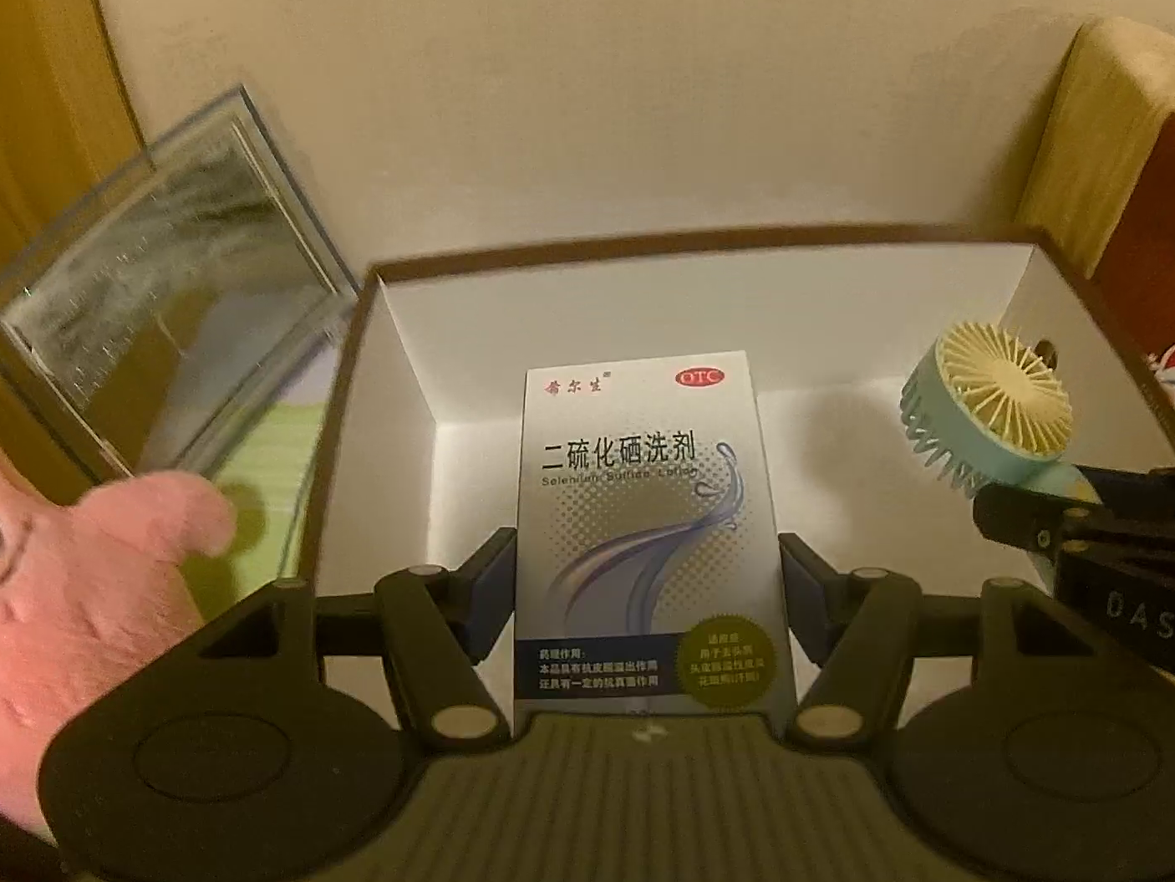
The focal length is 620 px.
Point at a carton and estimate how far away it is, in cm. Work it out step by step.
Location: (644, 515)
Edge pixels: (517, 539), (777, 539)
Apparent span = 777 − 517 = 260 px
Physical span ≈ 6.1 cm
Depth = focal length × physical span / apparent span = 620 × 6.1 / 260 = 14.5 cm
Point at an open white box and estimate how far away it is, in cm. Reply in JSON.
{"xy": [690, 314], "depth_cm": 30.0}
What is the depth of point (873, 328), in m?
0.33
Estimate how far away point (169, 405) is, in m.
0.28
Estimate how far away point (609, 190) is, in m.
0.40
